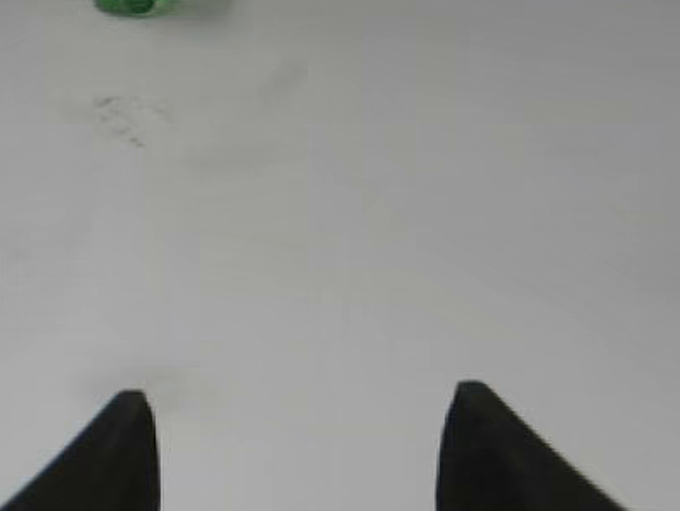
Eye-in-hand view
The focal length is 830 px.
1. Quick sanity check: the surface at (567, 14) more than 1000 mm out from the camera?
No.
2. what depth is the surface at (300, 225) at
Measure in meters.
Estimated at 0.434 m.
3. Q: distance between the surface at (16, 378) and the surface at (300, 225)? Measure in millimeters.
158 mm or so.
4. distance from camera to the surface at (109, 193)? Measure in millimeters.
442 mm or so.
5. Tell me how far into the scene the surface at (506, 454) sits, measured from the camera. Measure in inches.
The surface at (506, 454) sits about 3.8 in away.
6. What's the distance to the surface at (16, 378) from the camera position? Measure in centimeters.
Estimated at 36.9 cm.
